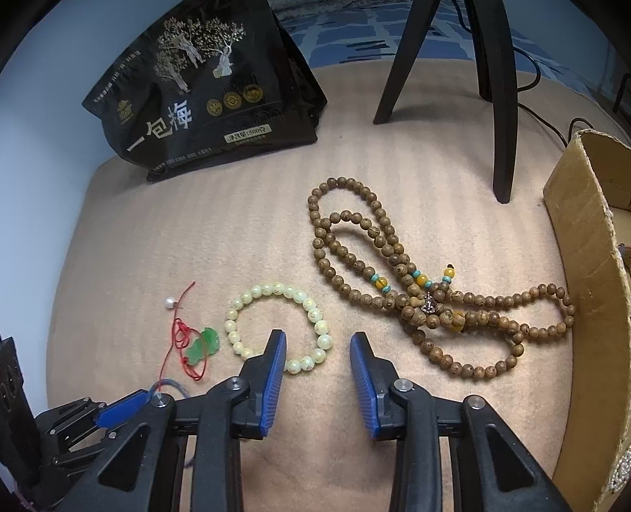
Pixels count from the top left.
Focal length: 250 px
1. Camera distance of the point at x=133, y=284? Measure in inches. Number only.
7.8
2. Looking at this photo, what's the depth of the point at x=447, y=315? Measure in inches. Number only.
4.1
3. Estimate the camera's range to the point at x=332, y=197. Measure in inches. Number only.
6.5
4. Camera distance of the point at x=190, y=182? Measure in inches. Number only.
9.1
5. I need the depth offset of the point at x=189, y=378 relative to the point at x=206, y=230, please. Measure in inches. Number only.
-1.9
